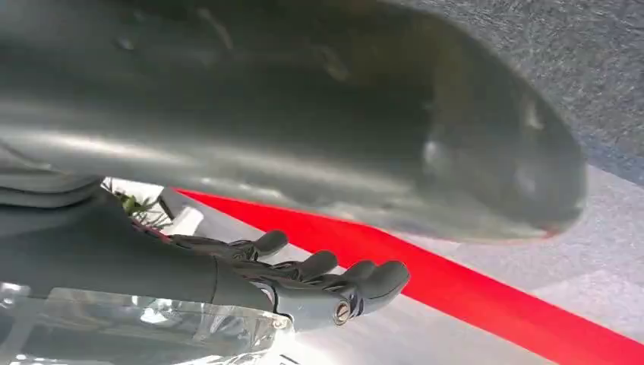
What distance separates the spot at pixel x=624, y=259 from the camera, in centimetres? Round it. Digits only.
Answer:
140
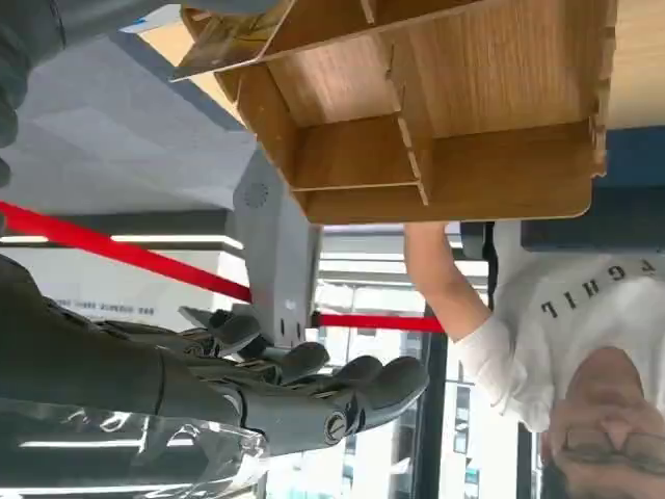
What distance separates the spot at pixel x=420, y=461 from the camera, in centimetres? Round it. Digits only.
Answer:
322
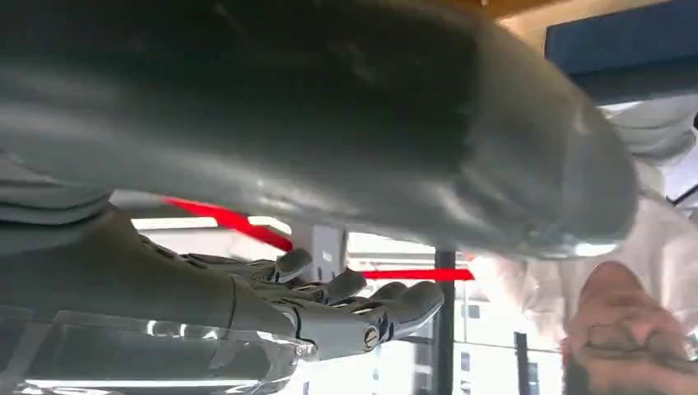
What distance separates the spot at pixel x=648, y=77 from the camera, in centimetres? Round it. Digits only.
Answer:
31
